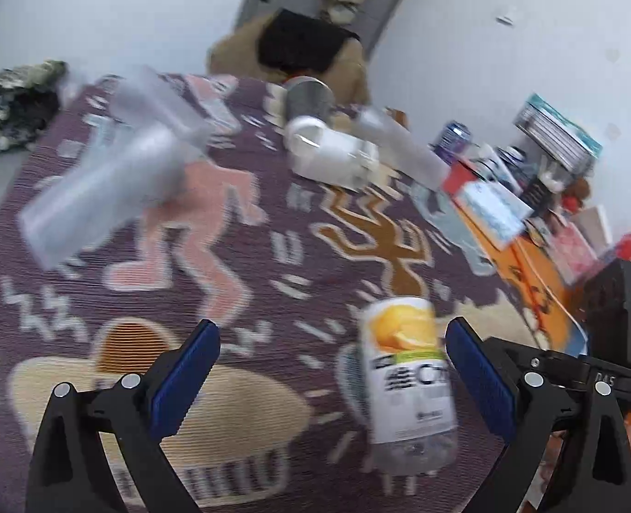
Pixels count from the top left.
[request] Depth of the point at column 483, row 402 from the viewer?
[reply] Approx. 7.5 cm.
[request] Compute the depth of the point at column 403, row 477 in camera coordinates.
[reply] Approx. 17.1 cm.
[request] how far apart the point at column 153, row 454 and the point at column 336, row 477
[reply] Approx. 17.2 cm.
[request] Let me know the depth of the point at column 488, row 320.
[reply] Approx. 31.9 cm.
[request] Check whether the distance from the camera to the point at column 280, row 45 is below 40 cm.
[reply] No.
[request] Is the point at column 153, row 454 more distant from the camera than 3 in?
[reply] No.
